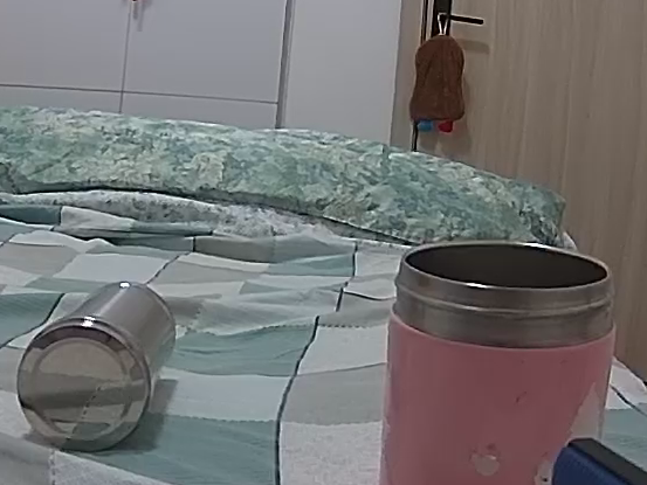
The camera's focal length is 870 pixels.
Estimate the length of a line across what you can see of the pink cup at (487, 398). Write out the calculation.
True size ~ 7.6 cm
Opposite edges: (387, 382), (602, 418)
Size in pixels = sqrt((602 - 387)**2 + (418 - 382)**2) = 218 px
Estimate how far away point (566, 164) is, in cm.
229.7
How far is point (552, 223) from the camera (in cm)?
125.0
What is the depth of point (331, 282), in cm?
86.9
